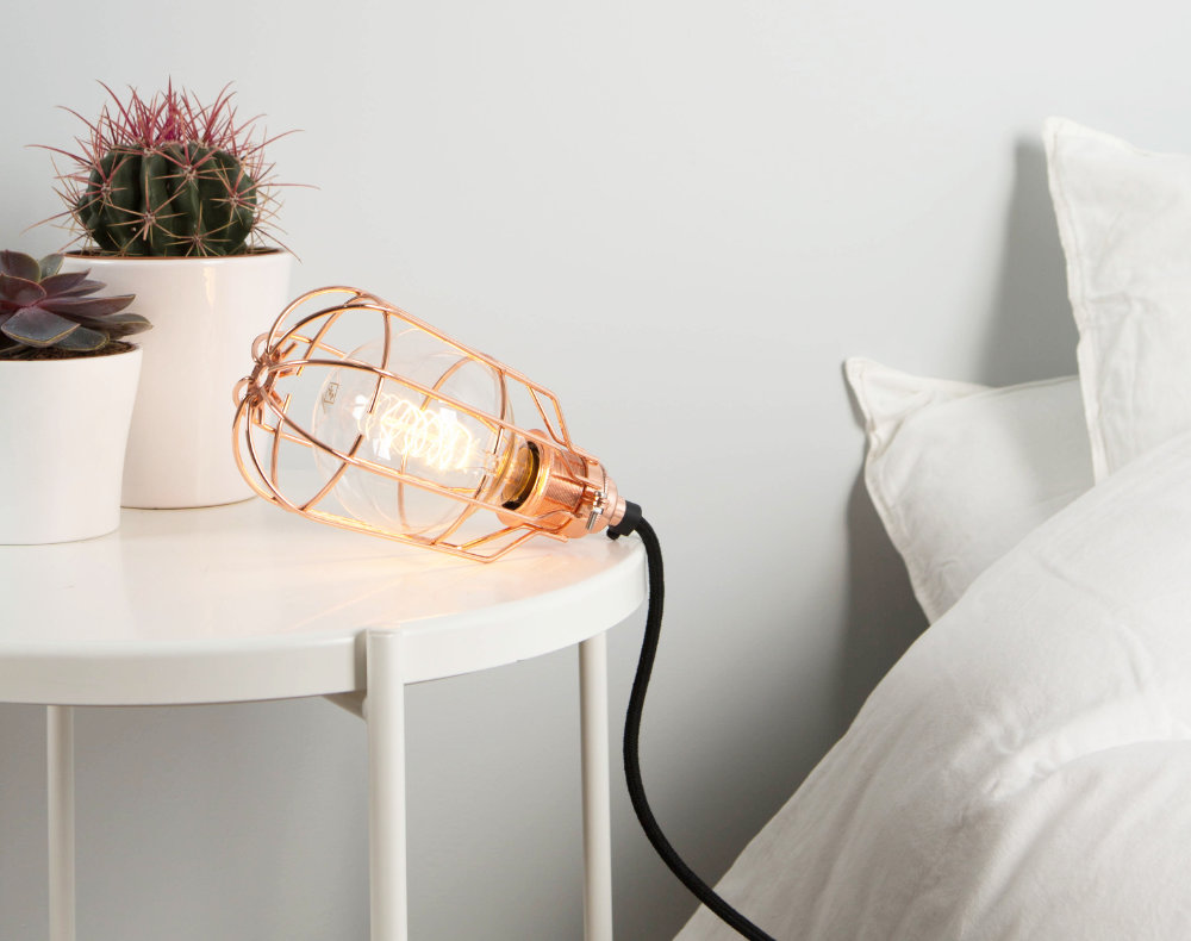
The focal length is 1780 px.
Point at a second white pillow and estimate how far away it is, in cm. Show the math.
Location: (965, 468)
Endpoints: (874, 504), (1084, 423)
Apparent size = sqrt((1084 - 874)^2 + (504 - 423)^2) = 225 px
True size: about 16.4 cm
Distance = focal length * true size / apparent size = 1780 * 16.4 / 225 = 129.7 cm
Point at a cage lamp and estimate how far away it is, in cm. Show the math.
Location: (413, 434)
Endpoints: (253, 369), (631, 519)
Apparent size = sqrt((631 - 253)^2 + (519 - 369)^2) = 407 px
True size: about 21.0 cm
Distance = focal length * true size / apparent size = 1780 * 21.0 / 407 = 91.8 cm
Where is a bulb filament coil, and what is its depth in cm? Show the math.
Location: (416, 432)
Endpoints: (354, 410), (474, 454)
Apparent size = sqrt((474 - 354)^2 + (454 - 410)^2) = 128 px
True size: about 6.5 cm
Distance = focal length * true size / apparent size = 1780 * 6.5 / 128 = 90.4 cm
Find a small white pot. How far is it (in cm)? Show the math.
Location: (192, 366)
Endpoints: (175, 506), (201, 259)
Apparent size = sqrt((201 - 175)^2 + (506 - 259)^2) = 248 px
True size: about 14.0 cm
Distance = focal length * true size / apparent size = 1780 * 14.0 / 248 = 100.5 cm
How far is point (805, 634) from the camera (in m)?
1.367
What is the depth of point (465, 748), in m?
1.275
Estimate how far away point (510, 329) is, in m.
1.230
